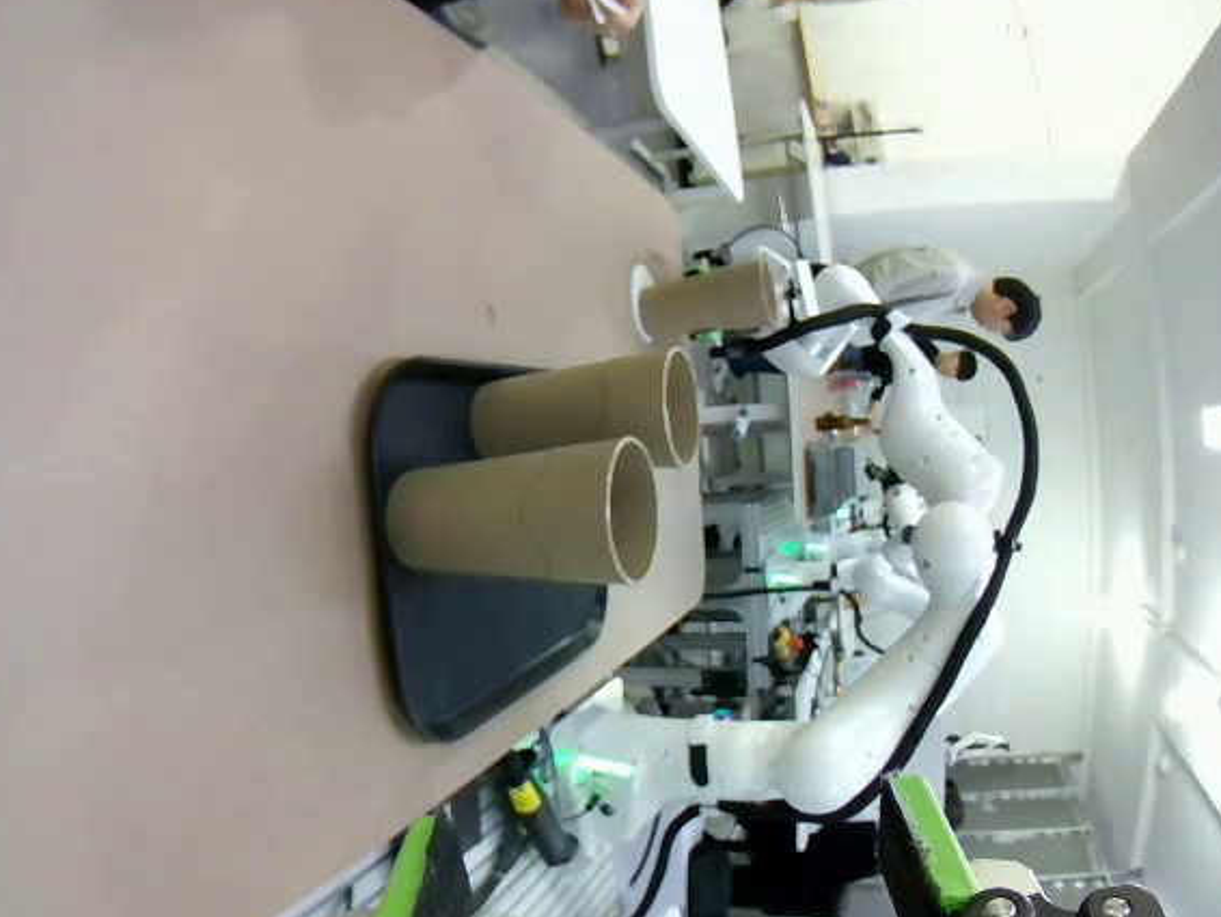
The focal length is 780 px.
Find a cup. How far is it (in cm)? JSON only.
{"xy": [570, 512], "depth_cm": 42.1}
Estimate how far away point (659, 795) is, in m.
1.053
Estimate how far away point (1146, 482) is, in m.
3.660
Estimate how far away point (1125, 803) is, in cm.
377.9
